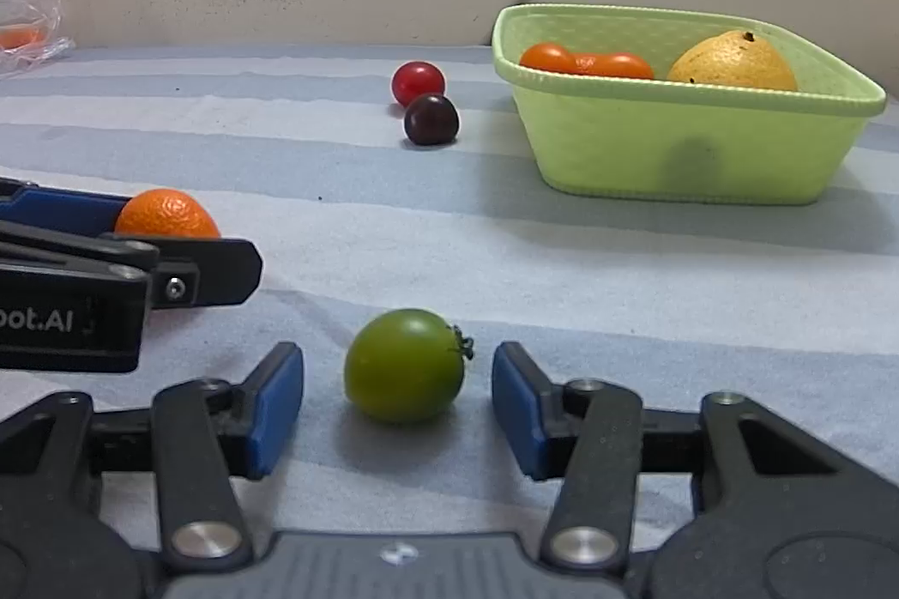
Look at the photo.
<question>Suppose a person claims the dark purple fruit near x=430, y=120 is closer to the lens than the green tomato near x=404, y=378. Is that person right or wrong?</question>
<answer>Wrong</answer>
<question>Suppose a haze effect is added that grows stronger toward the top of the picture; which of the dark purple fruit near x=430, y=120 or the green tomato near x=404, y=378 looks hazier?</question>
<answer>The dark purple fruit</answer>
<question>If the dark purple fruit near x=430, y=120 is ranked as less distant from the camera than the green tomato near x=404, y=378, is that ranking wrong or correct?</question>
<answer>Wrong</answer>
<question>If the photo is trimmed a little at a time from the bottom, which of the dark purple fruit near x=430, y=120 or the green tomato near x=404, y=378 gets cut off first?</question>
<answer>The green tomato</answer>
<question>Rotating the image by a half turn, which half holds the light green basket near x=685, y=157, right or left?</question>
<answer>Left</answer>
